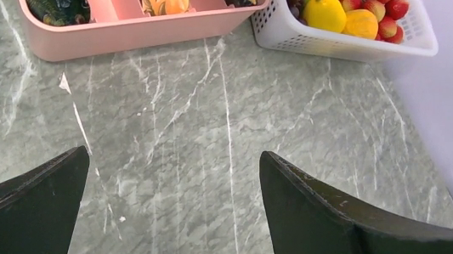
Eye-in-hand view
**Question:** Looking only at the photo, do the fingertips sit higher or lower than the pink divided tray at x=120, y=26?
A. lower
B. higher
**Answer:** A

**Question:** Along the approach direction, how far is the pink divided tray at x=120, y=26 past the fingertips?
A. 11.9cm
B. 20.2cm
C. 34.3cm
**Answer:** B

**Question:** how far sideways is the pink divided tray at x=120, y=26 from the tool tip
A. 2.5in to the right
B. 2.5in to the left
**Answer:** B

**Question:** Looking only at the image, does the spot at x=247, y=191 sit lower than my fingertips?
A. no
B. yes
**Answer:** B

